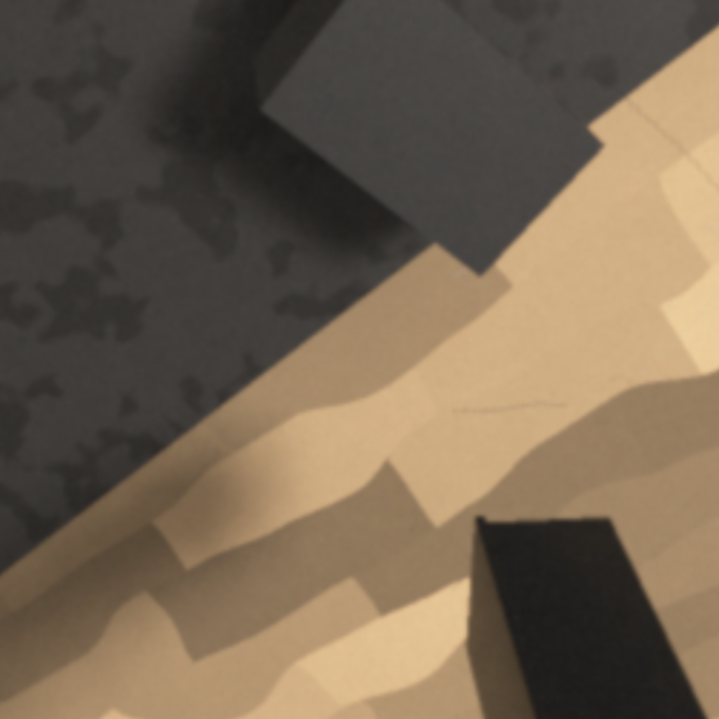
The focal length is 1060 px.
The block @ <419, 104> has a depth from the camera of 13 cm.
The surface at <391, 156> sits 13 cm from the camera.
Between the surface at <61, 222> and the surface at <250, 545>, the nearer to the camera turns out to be the surface at <61, 222>.
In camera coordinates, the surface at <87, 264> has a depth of 16 cm.
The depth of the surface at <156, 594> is 19 cm.
